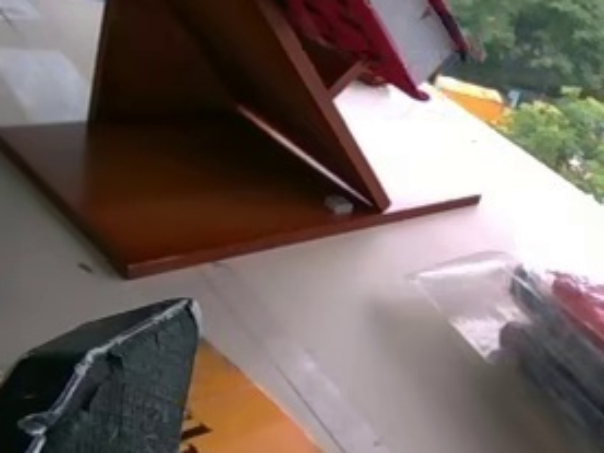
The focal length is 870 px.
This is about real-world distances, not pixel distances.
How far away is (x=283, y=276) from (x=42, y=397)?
0.419m

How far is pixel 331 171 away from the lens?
23.76 inches

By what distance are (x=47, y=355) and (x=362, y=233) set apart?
487mm

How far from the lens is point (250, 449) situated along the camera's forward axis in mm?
300

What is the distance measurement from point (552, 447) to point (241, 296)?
7.05 inches

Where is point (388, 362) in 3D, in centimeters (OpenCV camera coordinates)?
(4.5, 6.9, 44.1)

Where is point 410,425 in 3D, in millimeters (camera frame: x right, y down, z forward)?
(51, 93, 399)

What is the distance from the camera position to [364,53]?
416 mm

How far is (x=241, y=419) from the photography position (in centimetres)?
31.4

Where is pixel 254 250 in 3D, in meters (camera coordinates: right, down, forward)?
(-0.025, 0.014, 0.514)

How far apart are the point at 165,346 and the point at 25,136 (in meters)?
0.493

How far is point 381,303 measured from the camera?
49.0cm

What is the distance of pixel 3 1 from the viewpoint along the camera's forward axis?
2.677ft

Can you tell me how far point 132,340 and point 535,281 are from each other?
36.3 centimetres

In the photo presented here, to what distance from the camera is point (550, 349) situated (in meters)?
0.412

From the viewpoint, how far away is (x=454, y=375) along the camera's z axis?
0.440 metres

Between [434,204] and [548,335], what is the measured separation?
0.223 meters

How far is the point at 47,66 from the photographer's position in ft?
2.281
